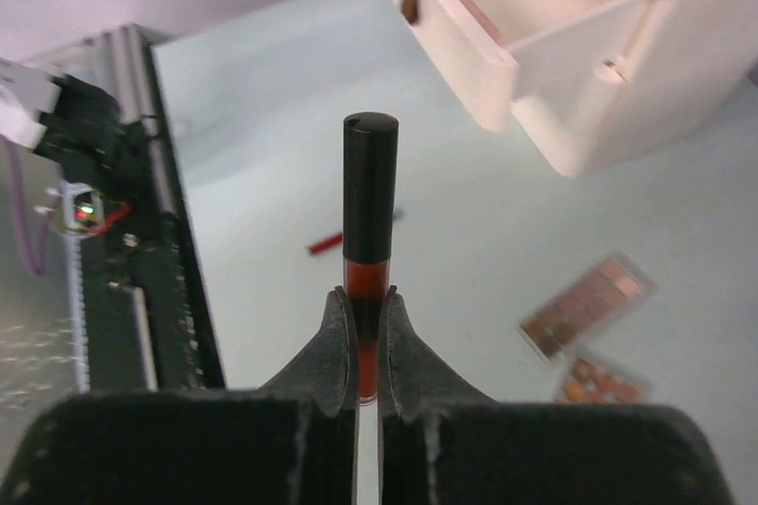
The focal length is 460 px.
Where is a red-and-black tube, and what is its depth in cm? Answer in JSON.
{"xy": [369, 128], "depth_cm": 10.6}
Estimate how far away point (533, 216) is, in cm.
51.0
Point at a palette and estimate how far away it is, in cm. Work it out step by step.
Position in the image: (610, 287)
Endpoints: (569, 288), (598, 326)
Apparent span = √((598 - 569)² + (326 - 288)²) = 48 px
Actual span ≈ 4.6 cm
Distance from the camera = focal length × actual span / apparent span = 460 × 4.6 / 48 = 44.1 cm
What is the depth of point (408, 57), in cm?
62.9
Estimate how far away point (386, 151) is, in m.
0.11
